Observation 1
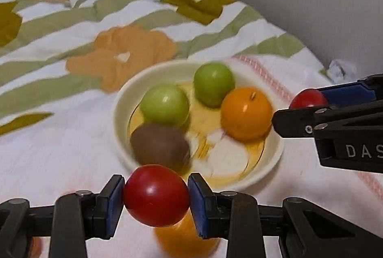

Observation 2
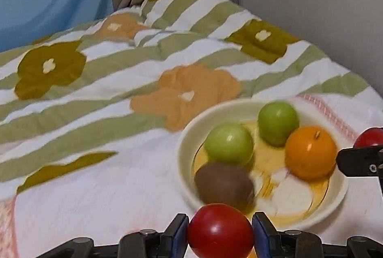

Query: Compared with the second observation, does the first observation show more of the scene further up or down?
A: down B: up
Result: A
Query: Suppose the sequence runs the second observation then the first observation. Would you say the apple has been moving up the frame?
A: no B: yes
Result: B
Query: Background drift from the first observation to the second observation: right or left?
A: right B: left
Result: A
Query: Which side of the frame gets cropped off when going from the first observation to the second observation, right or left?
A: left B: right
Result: B
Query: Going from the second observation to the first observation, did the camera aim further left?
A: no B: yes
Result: A
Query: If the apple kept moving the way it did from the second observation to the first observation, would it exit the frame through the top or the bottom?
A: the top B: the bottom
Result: A
